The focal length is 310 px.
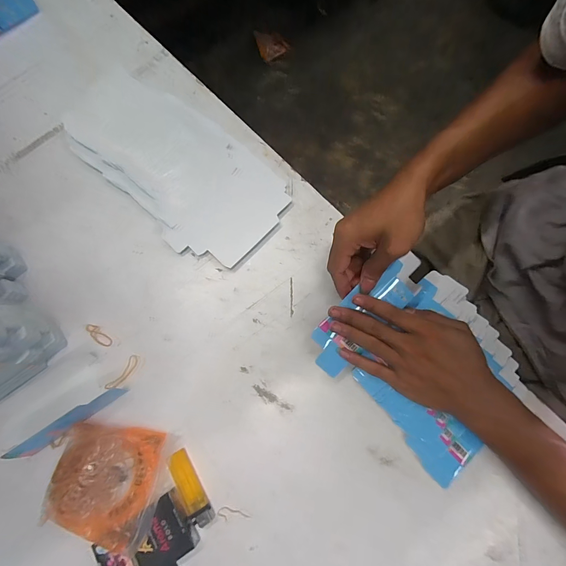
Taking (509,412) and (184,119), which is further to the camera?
(184,119)

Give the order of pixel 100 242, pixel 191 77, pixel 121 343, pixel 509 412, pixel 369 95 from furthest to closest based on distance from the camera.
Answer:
1. pixel 369 95
2. pixel 191 77
3. pixel 100 242
4. pixel 121 343
5. pixel 509 412

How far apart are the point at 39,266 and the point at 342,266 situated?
0.422m

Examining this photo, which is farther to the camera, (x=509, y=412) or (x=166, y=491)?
(x=166, y=491)

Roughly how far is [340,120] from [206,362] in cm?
121.5

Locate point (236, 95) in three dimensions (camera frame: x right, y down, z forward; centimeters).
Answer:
(-19.1, -77.6, 127.3)

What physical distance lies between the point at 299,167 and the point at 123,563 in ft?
3.812

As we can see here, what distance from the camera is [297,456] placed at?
1.172 feet

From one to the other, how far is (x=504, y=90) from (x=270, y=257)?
29.8cm

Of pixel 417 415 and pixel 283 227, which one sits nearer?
pixel 417 415

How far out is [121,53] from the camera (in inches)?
20.50

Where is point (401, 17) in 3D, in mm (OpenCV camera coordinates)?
(506, -1135, 1317)

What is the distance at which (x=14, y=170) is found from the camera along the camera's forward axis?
47.4 centimetres

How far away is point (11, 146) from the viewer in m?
0.487

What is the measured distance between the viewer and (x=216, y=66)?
1.222 meters

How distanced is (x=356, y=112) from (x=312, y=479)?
4.269 ft

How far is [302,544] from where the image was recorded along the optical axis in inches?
13.27

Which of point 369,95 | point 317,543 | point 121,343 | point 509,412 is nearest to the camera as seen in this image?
point 509,412

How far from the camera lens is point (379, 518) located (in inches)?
13.28

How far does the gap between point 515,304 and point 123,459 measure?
0.514 metres

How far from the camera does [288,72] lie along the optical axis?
1248mm

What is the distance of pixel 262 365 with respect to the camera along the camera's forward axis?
384 millimetres

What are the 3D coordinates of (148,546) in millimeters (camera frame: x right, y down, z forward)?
(-142, 277, 324)
